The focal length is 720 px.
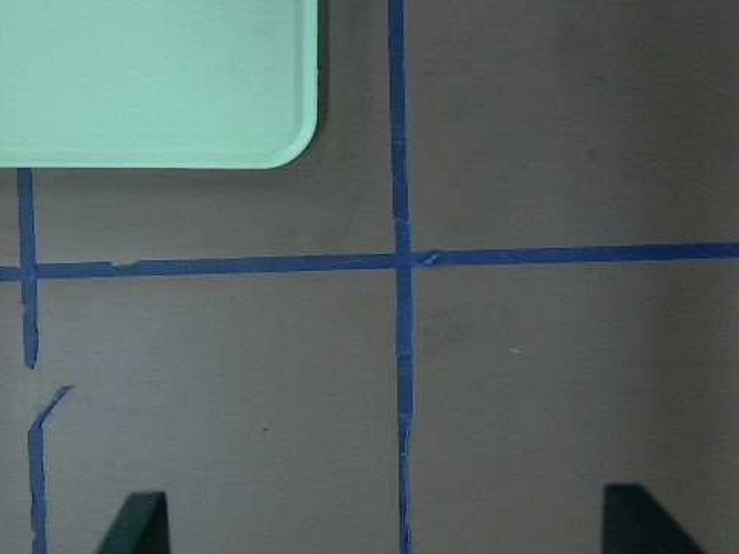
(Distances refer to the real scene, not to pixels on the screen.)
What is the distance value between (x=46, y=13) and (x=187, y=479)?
0.319m

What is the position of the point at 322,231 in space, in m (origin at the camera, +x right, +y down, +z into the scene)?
(-0.031, -0.030, 0.469)

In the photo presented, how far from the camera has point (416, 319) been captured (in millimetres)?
479

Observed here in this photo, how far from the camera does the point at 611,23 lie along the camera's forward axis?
0.466m

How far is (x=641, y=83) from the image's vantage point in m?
0.472

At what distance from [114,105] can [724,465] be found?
1.552 feet

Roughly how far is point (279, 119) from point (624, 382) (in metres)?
0.289

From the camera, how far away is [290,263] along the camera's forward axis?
470mm

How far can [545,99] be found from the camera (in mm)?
469

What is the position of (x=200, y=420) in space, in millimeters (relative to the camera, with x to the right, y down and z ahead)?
(-113, 96, 477)

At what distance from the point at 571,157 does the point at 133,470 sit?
0.358m

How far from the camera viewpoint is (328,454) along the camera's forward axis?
485 millimetres

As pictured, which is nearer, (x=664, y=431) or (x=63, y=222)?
(x=63, y=222)

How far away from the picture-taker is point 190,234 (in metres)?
0.463

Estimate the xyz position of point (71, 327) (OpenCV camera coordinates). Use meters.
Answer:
(-0.197, 0.033, 0.464)

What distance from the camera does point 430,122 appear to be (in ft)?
1.528

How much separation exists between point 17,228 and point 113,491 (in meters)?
0.187

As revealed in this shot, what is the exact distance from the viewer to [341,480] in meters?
0.488

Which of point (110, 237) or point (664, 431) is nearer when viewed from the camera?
point (110, 237)

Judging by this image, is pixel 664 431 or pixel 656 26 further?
pixel 664 431

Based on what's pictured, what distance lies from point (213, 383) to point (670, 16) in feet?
1.260
